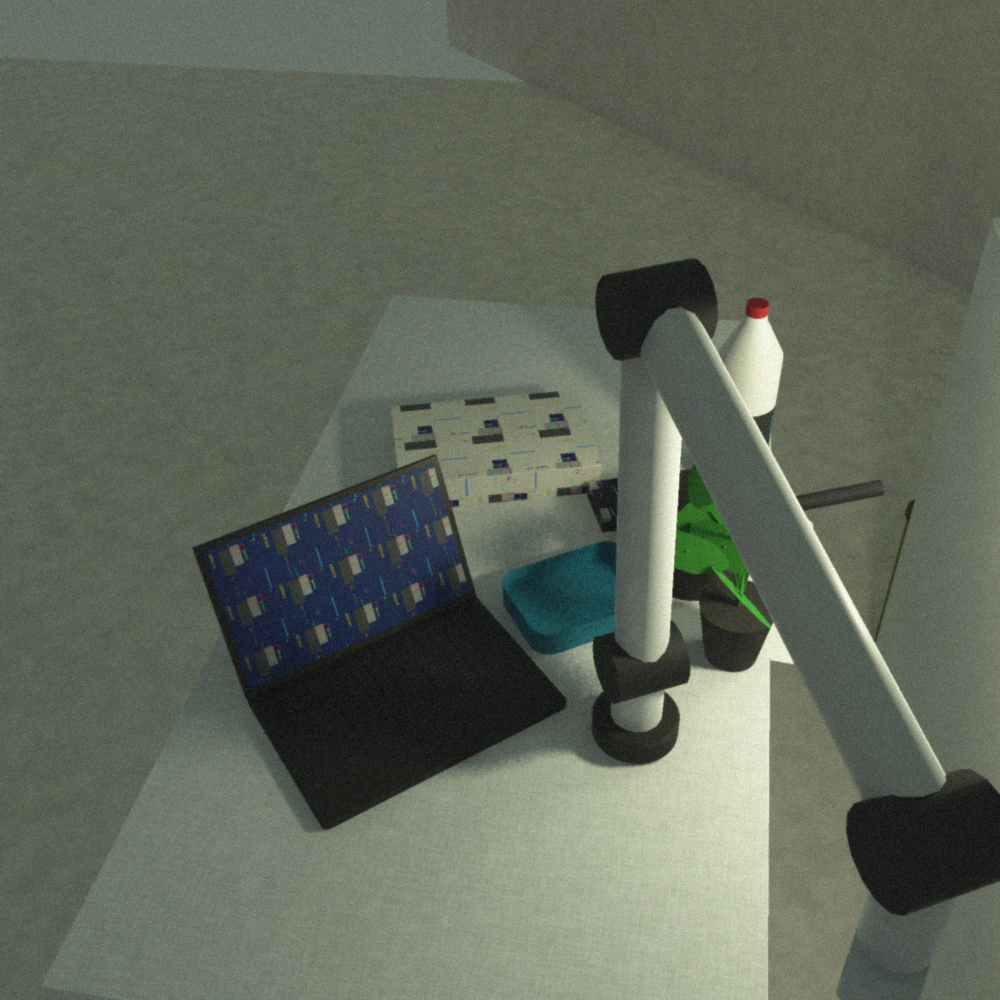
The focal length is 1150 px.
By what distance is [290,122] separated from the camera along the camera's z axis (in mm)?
5378

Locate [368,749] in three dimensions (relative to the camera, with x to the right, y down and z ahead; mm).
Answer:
(-155, 294, 1358)

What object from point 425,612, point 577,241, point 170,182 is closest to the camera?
point 425,612

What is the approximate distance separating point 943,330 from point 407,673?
299.7cm

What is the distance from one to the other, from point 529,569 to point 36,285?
3.283 metres

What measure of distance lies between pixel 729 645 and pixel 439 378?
0.793 metres

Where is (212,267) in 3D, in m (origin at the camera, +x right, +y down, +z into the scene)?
(-1.073, -0.867, 4.294)

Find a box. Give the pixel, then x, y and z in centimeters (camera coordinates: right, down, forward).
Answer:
(501, 446), at (0.2, -8.1, 174.6)

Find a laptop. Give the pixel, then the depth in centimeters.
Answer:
(369, 641), 149.0 centimeters

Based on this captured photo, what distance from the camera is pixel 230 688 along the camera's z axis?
145.1 cm

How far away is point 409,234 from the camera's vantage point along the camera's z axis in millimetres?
4472

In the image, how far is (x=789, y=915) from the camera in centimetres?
222.3

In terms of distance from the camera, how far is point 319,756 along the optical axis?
1.352 meters

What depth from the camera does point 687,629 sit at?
4.971 ft

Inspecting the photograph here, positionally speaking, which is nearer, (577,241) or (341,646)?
(341,646)

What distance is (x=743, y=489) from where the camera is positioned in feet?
3.033

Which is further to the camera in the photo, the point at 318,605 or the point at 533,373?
the point at 533,373

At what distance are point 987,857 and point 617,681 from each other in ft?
1.739

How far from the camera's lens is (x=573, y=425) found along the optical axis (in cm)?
178.4
